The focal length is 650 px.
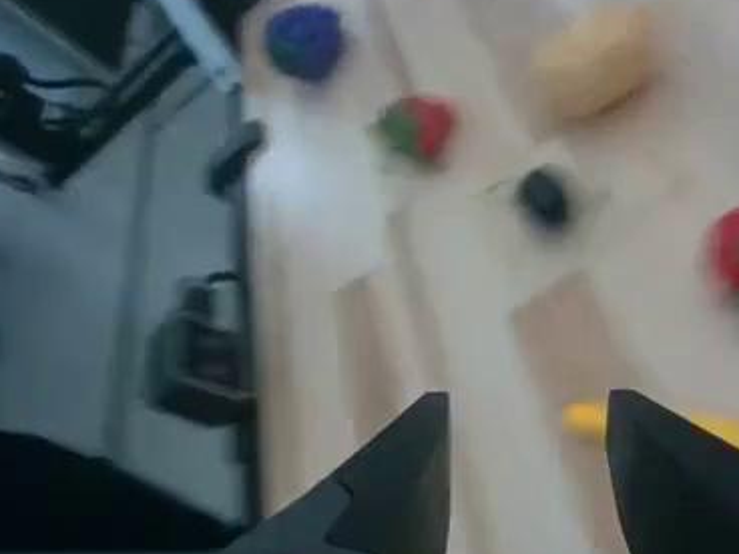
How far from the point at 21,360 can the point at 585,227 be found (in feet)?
10.475

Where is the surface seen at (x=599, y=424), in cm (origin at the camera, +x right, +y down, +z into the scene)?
(7.8, 5.0, 21.0)

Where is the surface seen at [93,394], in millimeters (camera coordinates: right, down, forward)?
(-950, 414, 2425)

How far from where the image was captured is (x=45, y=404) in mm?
2647

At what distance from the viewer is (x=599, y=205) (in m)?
0.264

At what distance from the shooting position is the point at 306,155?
0.447 m

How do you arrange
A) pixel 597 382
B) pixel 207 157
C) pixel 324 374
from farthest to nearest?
pixel 207 157
pixel 324 374
pixel 597 382

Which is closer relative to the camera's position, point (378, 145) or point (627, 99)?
point (627, 99)

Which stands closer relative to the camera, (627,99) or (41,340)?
(627,99)

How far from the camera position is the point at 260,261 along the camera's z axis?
42.0 cm

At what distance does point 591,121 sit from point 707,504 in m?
0.254

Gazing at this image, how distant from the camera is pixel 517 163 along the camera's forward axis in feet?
1.017

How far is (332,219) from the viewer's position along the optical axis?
1.280 ft

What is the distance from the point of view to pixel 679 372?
8.18 inches

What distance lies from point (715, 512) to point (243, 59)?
23.55 inches

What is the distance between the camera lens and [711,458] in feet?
0.236

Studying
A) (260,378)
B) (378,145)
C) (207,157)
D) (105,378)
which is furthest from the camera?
(105,378)

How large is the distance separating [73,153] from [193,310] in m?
0.452

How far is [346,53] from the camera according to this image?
481mm

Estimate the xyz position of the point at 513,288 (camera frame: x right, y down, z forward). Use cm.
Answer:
(6.2, 0.5, 27.4)

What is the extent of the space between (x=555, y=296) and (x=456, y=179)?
0.328ft

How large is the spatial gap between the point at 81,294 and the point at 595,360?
2987mm

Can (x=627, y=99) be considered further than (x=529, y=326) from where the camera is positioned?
Yes
